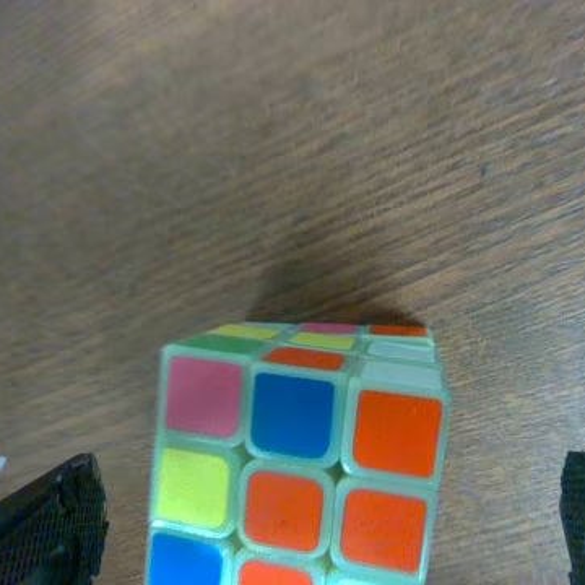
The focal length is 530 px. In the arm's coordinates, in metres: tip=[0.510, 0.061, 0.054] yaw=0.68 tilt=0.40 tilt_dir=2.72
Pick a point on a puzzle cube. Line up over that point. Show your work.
Puzzle cube: at (299, 446)
Where the gripper would land: (321, 474)
Gap right in the picture ≈ -0.003 m
Gap up in the picture ≈ 0.005 m
Picture right, in the arm's axes = (cos(yaw), sin(yaw)) = (cos(0.68), sin(0.68)) = (0.778, 0.629)
Picture up, in the arm's axes = (-sin(yaw), cos(yaw)) = (-0.629, 0.778)
Move = gap right · picture right + gap up · picture up = -0.003 · (0.778, 0.629) + 0.005 · (-0.629, 0.778) = (-0.005, 0.002) m
New position = tip + move = (0.510, 0.061) + (-0.005, 0.002) = (0.505, 0.063) m
Distance to move = √((-0.005)² + 0.002²) = 0.005 m
Lined up before moving (within 0.02 m)? 0.005 < 0.02, so yes
